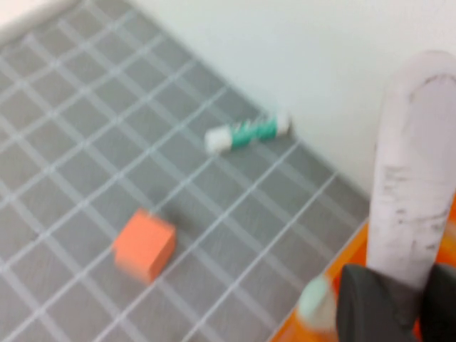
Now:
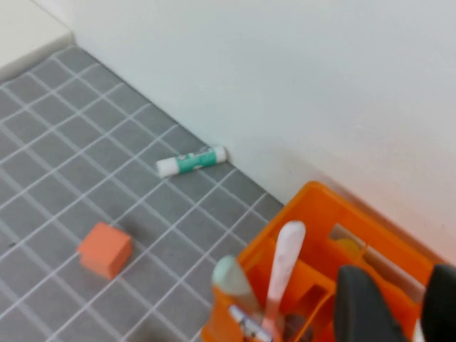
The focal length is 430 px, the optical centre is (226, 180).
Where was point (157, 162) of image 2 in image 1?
[206, 133]
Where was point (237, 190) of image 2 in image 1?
[305, 170]
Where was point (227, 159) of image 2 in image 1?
[289, 130]
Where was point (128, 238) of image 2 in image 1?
[172, 231]
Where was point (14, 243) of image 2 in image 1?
[37, 235]
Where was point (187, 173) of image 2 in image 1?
[243, 148]
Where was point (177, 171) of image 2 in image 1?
[229, 144]
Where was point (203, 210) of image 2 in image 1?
[261, 194]
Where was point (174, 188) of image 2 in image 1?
[227, 165]
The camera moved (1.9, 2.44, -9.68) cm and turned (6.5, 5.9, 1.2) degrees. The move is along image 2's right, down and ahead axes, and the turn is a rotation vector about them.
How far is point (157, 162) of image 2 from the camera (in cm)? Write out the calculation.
Same point in image 1: (206, 133)
Lens distortion: small
With the camera's turn undone = (206, 133) rotated by (-6.5, -5.9, -1.2) degrees = (161, 183)
Shift in y = 183 − 162 = 21 px
Pixels from centre = 183 − 180 = 3 px
Depth = (focal length × move down − pixels from centre × move ahead) / shift = (430 × 2.44 − 3 × (-9.68)) / 21 = (1049.2 − (-29.04)) / 21 = 1078.24 / 21 = 51.3 cm
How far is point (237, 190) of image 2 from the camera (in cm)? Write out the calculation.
Same point in image 1: (305, 170)
Lens distortion: small
With the camera's turn undone = (305, 170) rotated by (-6.5, -5.9, -1.2) degrees = (260, 218)
Shift in y = 218 − 190 = 28 px
Pixels from centre = 218 − 180 = 38 px
Depth = (focal length × move down − pixels from centre × move ahead) / shift = (430 × 2.44 − 38 × (-9.68)) / 28 = (1049.2 − (-367.84)) / 28 = 1417.04 / 28 = 50.6 cm
